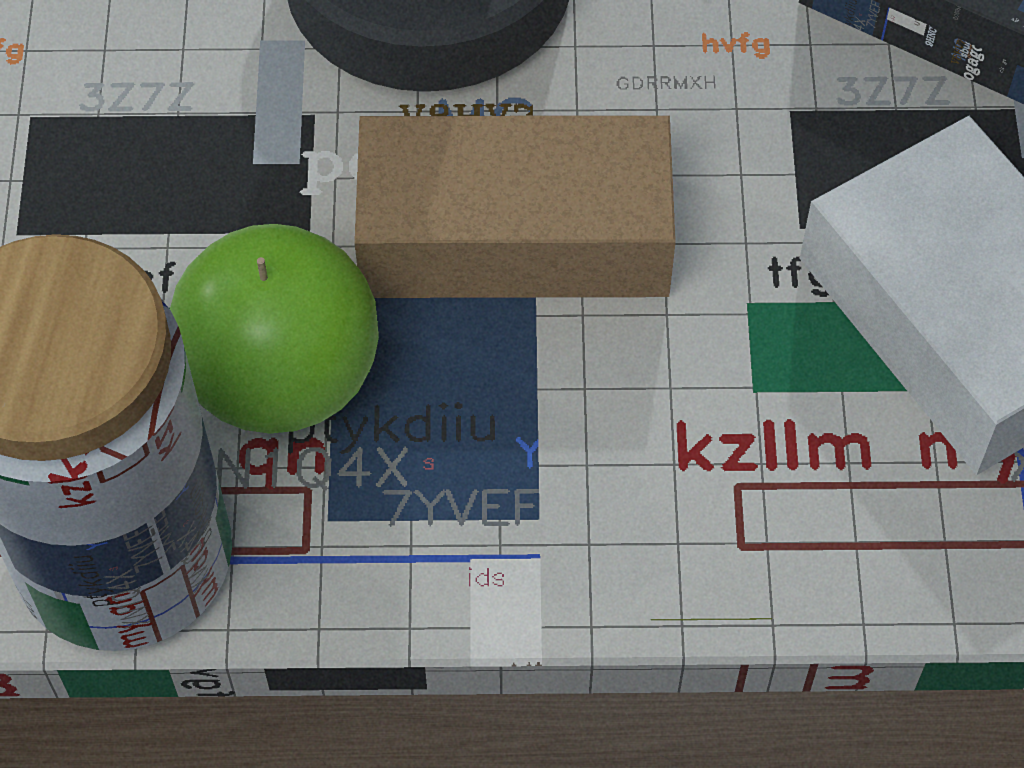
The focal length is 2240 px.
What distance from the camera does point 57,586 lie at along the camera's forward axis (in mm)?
682

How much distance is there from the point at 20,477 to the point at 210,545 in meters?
0.101

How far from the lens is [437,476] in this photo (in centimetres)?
76.0

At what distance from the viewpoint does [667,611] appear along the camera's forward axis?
2.413 ft

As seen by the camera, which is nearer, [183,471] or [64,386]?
[64,386]

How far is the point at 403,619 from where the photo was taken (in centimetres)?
73.4

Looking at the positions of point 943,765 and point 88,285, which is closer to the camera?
point 88,285

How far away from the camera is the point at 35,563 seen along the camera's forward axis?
67.1cm

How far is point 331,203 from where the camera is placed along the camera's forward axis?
814 mm

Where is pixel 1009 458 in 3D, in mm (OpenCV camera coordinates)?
(169, 25, 763)

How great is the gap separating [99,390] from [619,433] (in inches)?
8.60

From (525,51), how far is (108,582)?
0.272 metres

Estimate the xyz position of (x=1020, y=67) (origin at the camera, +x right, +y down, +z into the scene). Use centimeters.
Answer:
(18.6, -11.6, 81.9)

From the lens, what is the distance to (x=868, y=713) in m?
1.507

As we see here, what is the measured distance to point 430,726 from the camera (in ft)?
4.931

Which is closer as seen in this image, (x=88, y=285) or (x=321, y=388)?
(x=88, y=285)

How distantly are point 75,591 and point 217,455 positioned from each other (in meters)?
0.096
